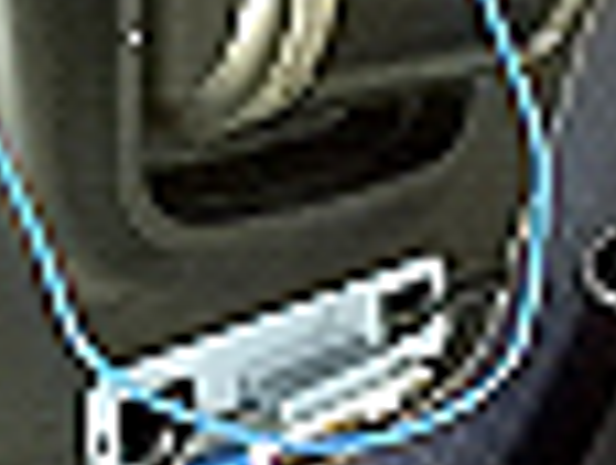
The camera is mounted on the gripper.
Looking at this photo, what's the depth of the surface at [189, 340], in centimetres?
39.5 cm.
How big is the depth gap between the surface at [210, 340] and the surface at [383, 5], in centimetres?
8.1 cm.
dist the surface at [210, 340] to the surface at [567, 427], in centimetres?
122.2 cm.
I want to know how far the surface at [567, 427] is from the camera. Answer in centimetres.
151.8 cm.
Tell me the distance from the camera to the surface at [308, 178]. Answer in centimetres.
43.1 cm.
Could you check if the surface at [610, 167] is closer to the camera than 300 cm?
Yes.
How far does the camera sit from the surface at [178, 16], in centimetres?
31.1 cm.
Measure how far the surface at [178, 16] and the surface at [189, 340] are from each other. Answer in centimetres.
14.2 cm.
